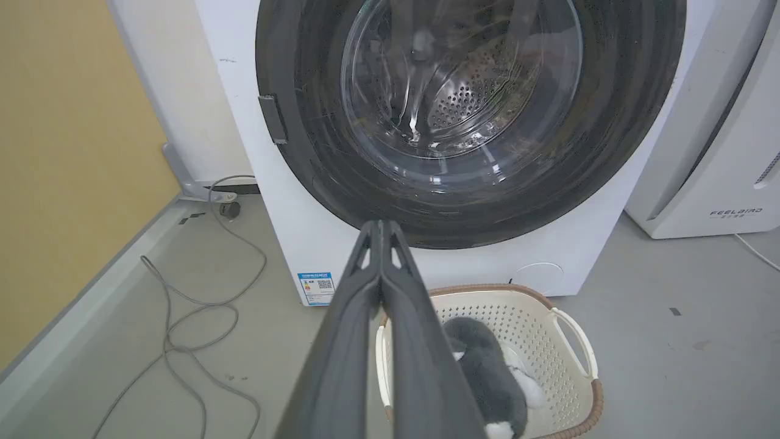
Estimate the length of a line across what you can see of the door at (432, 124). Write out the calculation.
Real span ≈ 48.3 cm
Endpoints: (266, 124), (651, 124)
Span in pixels = 651 - 266 = 385 px
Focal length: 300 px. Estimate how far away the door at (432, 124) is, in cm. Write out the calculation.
Distance from the camera = focal length · real span / span in pixels = 300 · 48.3 / 385 = 37.6 cm
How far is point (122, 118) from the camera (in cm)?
80.4
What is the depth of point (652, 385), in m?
0.508
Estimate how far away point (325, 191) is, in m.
0.442
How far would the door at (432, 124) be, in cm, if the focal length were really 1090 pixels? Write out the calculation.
Distance from the camera = focal length · real span / span in pixels = 1090 · 48.3 / 385 = 136.7 cm
